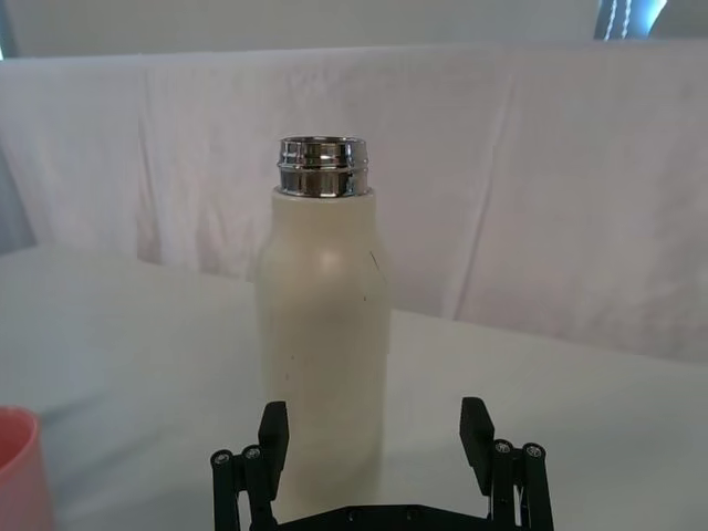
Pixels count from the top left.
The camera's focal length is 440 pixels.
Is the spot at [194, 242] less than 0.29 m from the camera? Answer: no
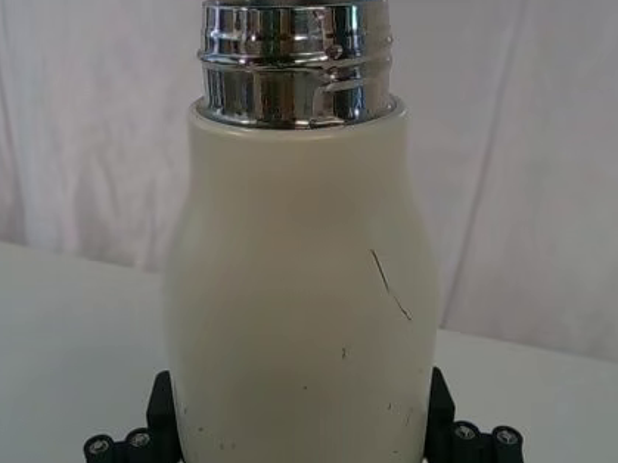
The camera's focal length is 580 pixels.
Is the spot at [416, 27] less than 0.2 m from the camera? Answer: no
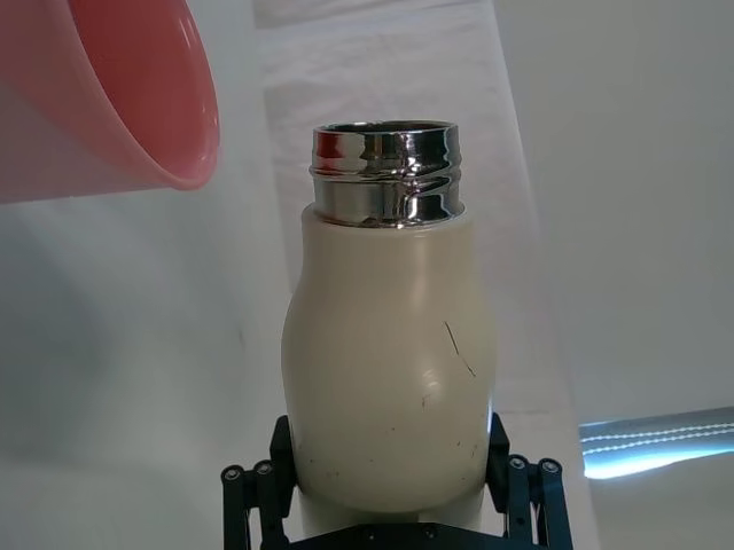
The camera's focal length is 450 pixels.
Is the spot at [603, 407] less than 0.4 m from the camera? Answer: no
